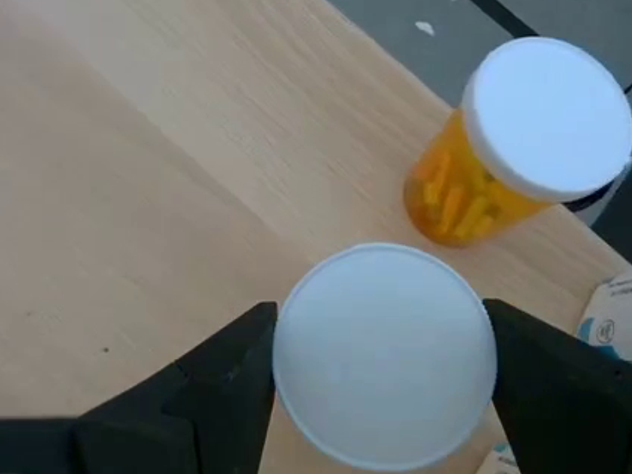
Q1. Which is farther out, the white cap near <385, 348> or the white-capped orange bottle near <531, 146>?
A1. white-capped orange bottle

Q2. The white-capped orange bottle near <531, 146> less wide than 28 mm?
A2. no

